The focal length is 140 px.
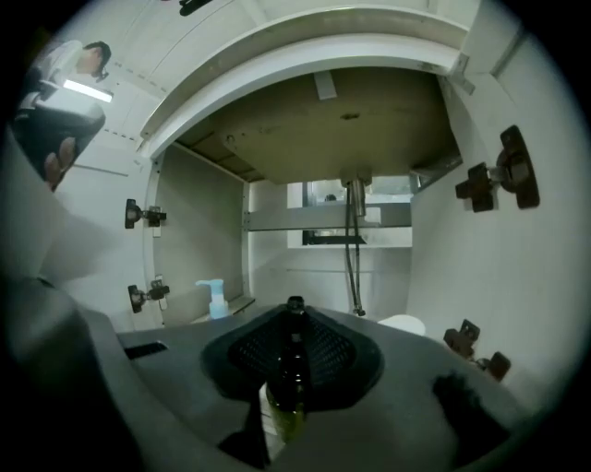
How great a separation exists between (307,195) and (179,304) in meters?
0.766

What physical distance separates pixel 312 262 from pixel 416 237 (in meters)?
0.380

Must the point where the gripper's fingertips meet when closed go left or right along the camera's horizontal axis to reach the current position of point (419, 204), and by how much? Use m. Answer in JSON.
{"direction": "right", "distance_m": 0.245}

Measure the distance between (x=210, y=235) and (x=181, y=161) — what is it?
245 millimetres

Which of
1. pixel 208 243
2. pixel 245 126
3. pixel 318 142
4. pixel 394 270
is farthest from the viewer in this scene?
pixel 394 270

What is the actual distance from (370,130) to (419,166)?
18.0 centimetres

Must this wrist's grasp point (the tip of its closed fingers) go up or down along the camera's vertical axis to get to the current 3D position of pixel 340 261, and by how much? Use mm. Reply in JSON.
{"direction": "down", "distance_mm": 45}

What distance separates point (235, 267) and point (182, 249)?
24.2 centimetres

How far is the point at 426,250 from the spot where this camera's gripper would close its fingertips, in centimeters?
25.9

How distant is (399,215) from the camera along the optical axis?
410 millimetres

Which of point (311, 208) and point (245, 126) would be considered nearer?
point (245, 126)

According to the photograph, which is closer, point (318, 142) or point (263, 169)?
point (318, 142)

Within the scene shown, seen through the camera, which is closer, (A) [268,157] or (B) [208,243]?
(A) [268,157]

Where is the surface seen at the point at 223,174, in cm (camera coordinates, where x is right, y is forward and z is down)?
(-28.3, 46.6, -23.3)

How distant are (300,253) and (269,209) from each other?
0.233 meters

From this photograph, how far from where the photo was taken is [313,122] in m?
0.176

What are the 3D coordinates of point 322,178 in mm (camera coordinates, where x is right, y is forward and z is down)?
(69, 372, -163)

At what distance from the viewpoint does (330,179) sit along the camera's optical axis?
374 mm

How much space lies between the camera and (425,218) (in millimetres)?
202

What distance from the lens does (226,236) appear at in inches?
19.47

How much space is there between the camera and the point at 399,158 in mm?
235

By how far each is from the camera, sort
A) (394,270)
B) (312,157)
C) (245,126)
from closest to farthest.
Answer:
(245,126), (312,157), (394,270)

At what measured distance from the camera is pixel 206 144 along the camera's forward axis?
0.312m

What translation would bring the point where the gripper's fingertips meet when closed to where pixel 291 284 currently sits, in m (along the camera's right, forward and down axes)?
(-0.023, 0.470, 0.156)

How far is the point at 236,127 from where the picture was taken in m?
0.186

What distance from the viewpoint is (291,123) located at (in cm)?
18.1

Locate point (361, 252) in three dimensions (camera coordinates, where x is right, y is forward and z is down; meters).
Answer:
(0.236, 0.491, 0.061)
